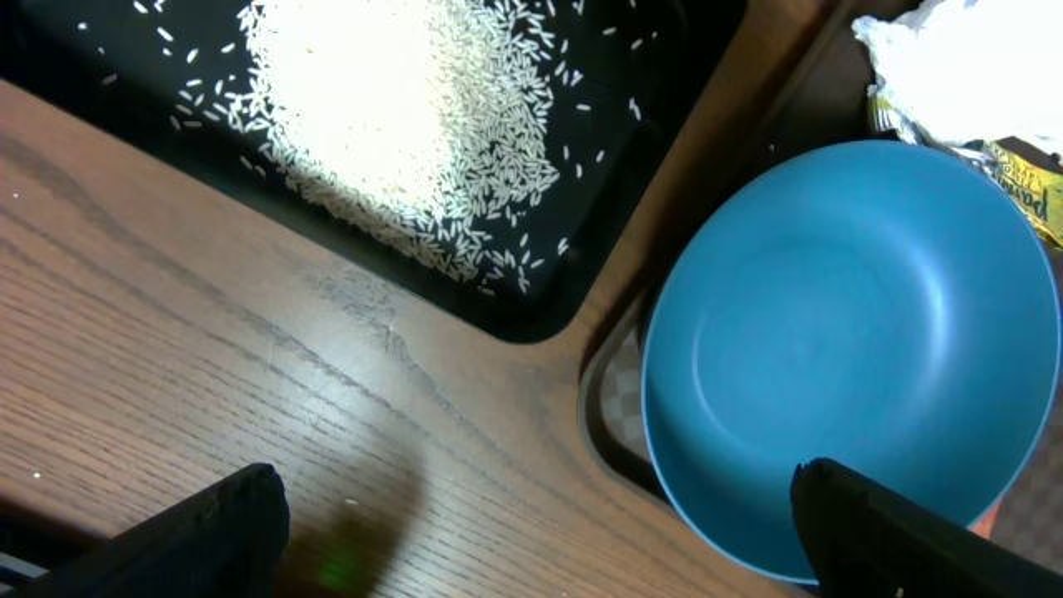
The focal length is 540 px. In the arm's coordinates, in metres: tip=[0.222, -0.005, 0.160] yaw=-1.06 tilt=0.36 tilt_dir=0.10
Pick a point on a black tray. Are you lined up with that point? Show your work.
Black tray: pixel (53, 63)
Where the gripper would land: (486, 340)
Error right in the picture: about -0.175 m
Error up in the picture: about 0.111 m
Picture right, in the arm's axes = (cos(yaw), sin(yaw)) = (cos(-1.06), sin(-1.06)) = (0.489, -0.872)
Picture up, in the arm's axes = (-sin(yaw), cos(yaw)) = (0.872, 0.489)
Move = error right * picture right + error up * picture up = -0.175 * (0.489, -0.872) + 0.111 * (0.872, 0.489) = (0.011, 0.207) m
Goal = tip + move = (0.222, -0.005) + (0.011, 0.207) = (0.233, 0.202) m
Length of the move = sqrt(0.011^2 + 0.207^2) = 0.207 m
Lined up (within 0.02 m)? 0.207 >= 0.02, so no
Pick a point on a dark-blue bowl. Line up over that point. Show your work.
Dark-blue bowl: pixel (854, 338)
Where the gripper would land: (486, 340)
Error right in the picture: about 0.196 m
Error up in the picture: about -0.008 m
Picture right, in the arm's axes = (cos(yaw), sin(yaw)) = (cos(-1.06), sin(-1.06)) = (0.489, -0.872)
Picture up, in the arm's axes = (-sin(yaw), cos(yaw)) = (0.872, 0.489)
Move = error right * picture right + error up * picture up = 0.196 * (0.489, -0.872) + (-0.008) * (0.872, 0.489) = (0.089, -0.175) m
Goal = tip + move = (0.222, -0.005) + (0.089, -0.175) = (0.311, -0.180) m
Length of the move = sqrt(0.089^2 + (-0.175)^2) = 0.196 m
Lined up already (within 0.02 m)? 0.196 >= 0.02, so no
